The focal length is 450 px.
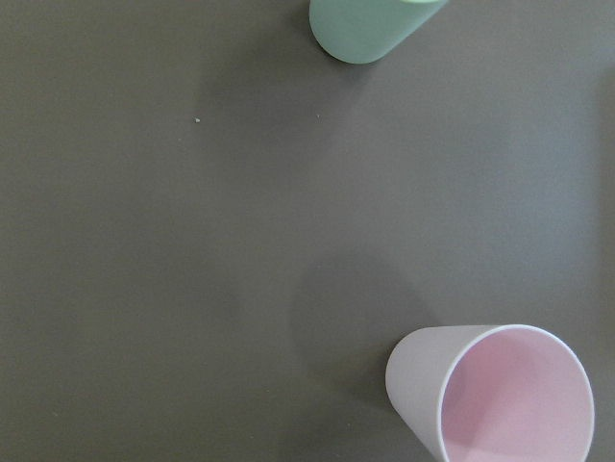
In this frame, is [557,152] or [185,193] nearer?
[185,193]

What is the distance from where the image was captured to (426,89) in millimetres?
289

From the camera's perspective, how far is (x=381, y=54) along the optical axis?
0.875ft

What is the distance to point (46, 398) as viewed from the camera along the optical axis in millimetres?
225

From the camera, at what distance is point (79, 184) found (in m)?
0.239

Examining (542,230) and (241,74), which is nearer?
(241,74)

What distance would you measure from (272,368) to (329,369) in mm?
33

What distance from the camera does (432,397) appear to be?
188 mm

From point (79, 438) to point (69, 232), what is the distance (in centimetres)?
10.5

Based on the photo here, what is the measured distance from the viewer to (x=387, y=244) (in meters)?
0.272

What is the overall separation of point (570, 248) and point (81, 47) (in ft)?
1.070

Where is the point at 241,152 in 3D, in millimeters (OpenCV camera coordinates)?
(-38, -47, 259)

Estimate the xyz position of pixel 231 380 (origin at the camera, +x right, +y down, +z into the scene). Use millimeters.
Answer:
(-42, 80, 245)

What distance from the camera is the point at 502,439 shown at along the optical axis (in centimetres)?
23.9

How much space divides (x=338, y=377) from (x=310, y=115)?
0.510ft

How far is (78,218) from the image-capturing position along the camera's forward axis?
23.7 cm

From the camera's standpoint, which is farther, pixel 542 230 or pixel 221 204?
pixel 542 230

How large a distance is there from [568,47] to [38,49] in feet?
1.118

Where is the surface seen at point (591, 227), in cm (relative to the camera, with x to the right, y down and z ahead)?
(19.4, -0.4, 30.5)

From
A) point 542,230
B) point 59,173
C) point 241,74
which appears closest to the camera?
point 59,173

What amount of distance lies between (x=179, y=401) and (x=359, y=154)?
175 mm

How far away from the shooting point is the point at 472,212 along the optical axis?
0.287 m

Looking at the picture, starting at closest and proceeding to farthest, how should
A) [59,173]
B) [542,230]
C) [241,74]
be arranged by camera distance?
[59,173]
[241,74]
[542,230]
